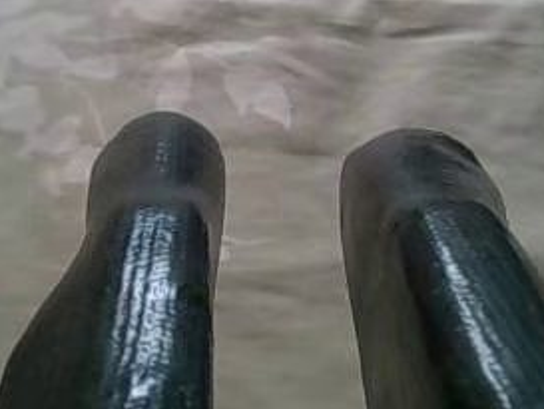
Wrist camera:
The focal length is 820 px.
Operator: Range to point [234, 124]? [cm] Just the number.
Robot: 36.0
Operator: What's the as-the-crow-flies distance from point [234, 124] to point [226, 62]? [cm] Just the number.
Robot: 3.8
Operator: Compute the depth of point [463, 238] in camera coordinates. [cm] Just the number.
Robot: 7.0
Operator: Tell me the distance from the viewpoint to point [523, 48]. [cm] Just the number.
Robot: 39.6
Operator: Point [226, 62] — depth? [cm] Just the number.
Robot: 37.9
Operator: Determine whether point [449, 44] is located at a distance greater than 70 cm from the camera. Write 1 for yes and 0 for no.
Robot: 0
